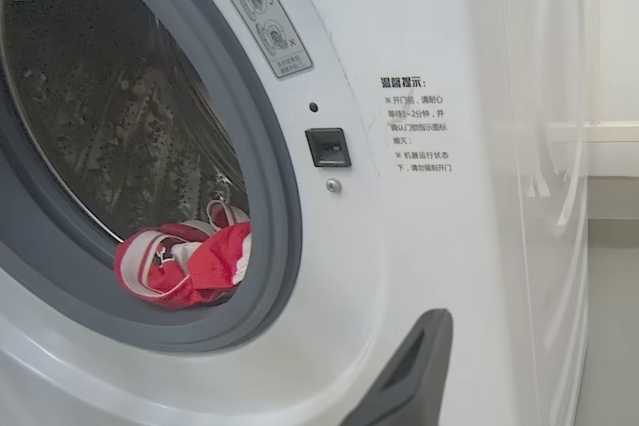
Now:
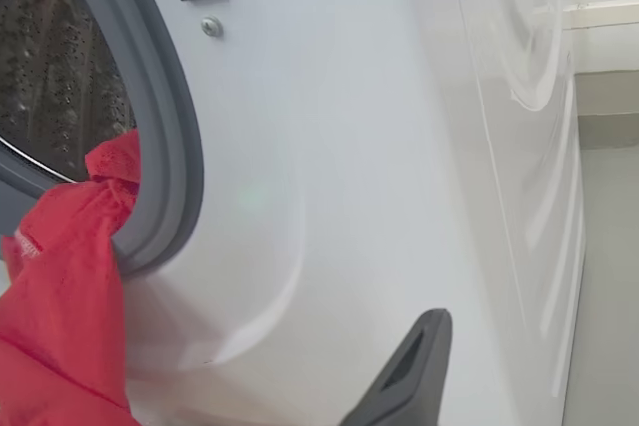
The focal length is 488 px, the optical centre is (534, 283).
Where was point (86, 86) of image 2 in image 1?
[163, 172]
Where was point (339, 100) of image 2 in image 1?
[425, 248]
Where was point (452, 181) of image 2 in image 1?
[501, 310]
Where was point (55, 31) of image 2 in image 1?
[145, 125]
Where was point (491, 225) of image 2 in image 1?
[523, 339]
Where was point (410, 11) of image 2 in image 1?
[489, 198]
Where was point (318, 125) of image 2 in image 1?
[405, 262]
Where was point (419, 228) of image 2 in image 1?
[469, 341]
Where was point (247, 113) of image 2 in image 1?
[345, 243]
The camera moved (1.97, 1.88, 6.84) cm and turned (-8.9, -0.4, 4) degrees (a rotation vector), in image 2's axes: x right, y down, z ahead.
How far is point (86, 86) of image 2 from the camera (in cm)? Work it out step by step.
In image 1: (163, 172)
Lens distortion: too large to triangulate
Depth by eye ≈ 55.6 cm
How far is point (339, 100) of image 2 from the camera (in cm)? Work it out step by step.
In image 1: (425, 248)
Lens distortion: small
With the camera's turn undone = (425, 248) rotated by (8.9, 0.4, -4) degrees = (421, 178)
Shift in x = 421 - 339 = 82 px
Pixels from centre = 421 - 534 = -113 px
Depth = (focal length × move right - pixels from centre × move ahead) / shift = (488 × 1.97 - (-113) × 6.84) / 82 = (961.36 - (-772.92)) / 82 = 1734.28 / 82 = 21.1 cm
